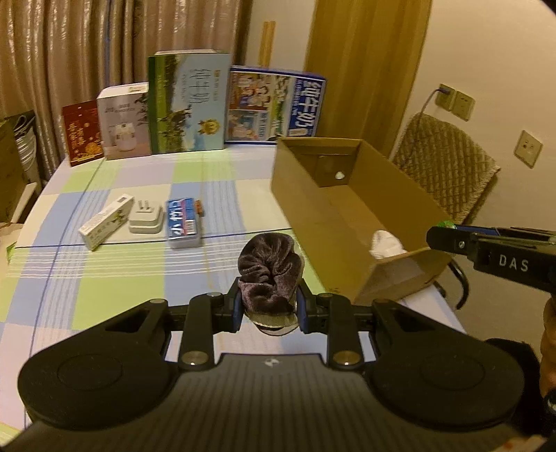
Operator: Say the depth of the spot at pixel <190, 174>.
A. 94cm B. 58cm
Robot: B
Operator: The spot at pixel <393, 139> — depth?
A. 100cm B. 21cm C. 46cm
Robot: A
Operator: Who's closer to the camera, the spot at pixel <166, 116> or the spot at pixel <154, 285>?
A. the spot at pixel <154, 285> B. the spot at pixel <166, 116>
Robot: A
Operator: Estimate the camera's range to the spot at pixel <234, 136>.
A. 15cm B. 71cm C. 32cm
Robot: B
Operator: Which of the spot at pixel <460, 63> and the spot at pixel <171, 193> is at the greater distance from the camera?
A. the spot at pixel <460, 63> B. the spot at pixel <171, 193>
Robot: A
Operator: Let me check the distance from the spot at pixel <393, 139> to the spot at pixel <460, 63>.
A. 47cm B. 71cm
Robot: A
